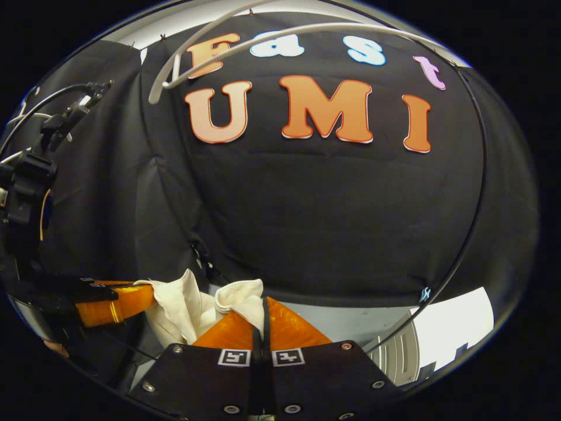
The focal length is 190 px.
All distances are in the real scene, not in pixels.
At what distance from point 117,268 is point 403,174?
1466 millimetres

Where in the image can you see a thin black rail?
(481, 193)

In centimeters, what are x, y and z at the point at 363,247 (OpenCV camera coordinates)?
(44.6, 21.4, 90.4)

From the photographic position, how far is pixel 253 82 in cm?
59.7

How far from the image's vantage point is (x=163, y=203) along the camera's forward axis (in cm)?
87.0

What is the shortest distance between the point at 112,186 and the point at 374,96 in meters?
1.28

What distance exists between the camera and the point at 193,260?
3.270ft

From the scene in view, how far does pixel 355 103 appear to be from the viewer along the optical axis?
61.3 centimetres

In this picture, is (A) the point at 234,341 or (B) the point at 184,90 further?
(B) the point at 184,90

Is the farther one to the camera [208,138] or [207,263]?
[207,263]

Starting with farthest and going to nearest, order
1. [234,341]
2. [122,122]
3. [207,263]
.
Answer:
1. [207,263]
2. [122,122]
3. [234,341]

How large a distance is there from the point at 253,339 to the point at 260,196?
725mm

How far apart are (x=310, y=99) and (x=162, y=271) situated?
123.7 centimetres

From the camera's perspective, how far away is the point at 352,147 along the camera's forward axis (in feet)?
2.26

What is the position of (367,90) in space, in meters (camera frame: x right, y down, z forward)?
(0.395, -0.583, 0.579)

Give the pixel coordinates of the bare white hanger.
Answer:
[257, 38]

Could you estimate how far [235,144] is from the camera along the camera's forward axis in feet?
2.34

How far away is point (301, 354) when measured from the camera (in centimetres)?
6.3

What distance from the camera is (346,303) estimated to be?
1097 mm
